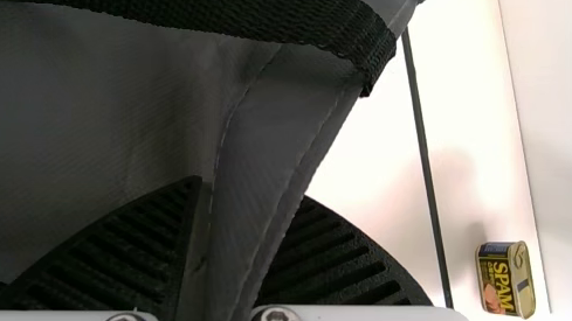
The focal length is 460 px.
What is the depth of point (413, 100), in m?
0.570
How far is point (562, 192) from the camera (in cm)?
71.1
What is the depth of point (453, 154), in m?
0.612
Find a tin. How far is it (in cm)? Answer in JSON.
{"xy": [504, 265], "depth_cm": 58.9}
